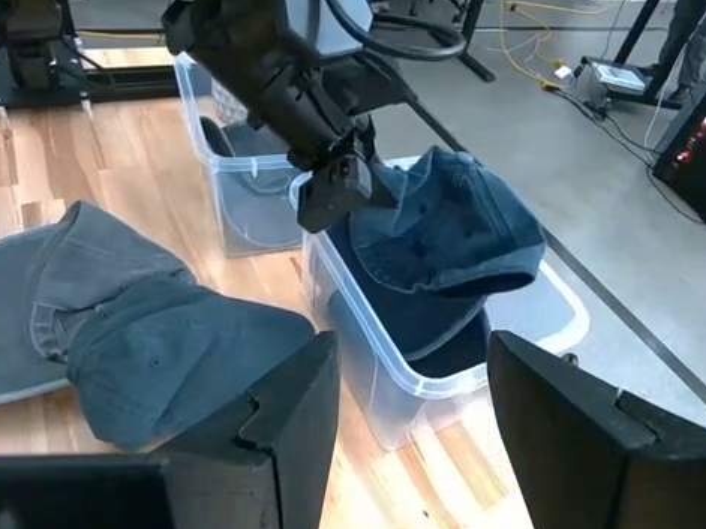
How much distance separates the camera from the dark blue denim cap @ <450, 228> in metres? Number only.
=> 0.451
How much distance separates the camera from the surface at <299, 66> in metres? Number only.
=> 0.334
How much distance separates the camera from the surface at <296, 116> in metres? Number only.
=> 0.351
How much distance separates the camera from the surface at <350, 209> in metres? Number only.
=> 0.333
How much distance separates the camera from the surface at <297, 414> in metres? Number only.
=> 0.068
